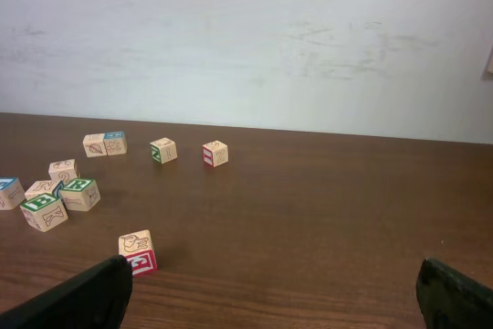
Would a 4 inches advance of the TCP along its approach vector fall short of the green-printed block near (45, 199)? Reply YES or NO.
YES.
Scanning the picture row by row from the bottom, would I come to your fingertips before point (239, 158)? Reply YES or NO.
YES.
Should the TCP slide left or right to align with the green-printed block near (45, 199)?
Left.
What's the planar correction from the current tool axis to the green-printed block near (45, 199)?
Left by 10.8 inches, down by 4.5 inches.
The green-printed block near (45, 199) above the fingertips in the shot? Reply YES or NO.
YES.
